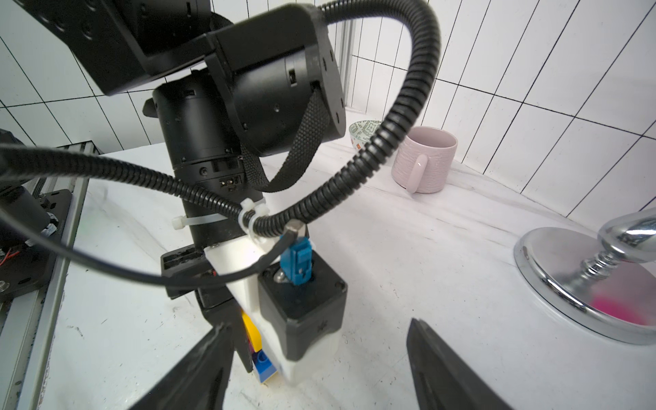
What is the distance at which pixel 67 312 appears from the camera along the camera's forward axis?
0.827ft

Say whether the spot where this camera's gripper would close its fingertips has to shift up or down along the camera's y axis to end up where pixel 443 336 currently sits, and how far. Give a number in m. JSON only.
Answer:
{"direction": "down", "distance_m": 0.083}

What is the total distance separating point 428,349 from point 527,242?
14.10 inches

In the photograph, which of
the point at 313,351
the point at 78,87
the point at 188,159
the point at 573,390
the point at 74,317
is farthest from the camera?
the point at 78,87

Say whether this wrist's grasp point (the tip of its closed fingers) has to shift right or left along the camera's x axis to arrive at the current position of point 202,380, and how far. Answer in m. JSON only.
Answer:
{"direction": "left", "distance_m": 0.038}

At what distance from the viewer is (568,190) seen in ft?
1.308

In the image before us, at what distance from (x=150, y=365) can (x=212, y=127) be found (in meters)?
0.222

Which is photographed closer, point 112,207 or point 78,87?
point 112,207

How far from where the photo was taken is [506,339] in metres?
0.250

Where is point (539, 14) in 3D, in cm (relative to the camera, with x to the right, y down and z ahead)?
(36.0, -28.9, 37.4)

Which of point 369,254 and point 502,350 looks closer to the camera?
point 502,350

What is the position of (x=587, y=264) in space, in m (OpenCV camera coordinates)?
(0.337, 0.070, 0.288)

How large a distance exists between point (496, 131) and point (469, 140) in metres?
0.054

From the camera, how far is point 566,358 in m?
0.238

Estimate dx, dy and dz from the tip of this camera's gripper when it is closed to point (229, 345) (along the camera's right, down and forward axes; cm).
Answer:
(-3.6, 0.1, -0.4)

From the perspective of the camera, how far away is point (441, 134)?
0.428 meters

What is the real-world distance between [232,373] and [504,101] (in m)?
0.596

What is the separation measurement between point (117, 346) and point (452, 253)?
1.368 feet

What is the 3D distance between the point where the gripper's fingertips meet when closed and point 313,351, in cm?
1.7

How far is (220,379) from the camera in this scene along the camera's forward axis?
0.085 m

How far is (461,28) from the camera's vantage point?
1.540 ft

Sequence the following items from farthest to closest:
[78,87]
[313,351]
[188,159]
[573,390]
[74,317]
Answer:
[78,87]
[74,317]
[573,390]
[188,159]
[313,351]

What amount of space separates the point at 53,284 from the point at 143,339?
15.1cm

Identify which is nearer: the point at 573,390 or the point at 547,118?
the point at 573,390

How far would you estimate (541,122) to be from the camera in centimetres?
40.5

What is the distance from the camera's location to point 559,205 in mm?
414

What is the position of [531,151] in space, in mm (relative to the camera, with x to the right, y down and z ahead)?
(396, -93, 427)
